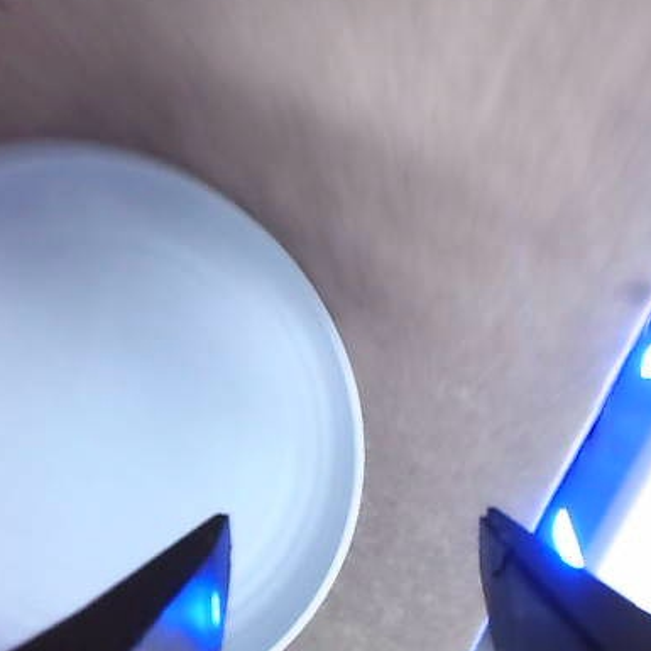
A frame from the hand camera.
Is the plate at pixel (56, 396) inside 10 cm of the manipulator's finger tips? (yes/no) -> no
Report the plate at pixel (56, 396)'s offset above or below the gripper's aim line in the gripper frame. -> down: 3.5 cm
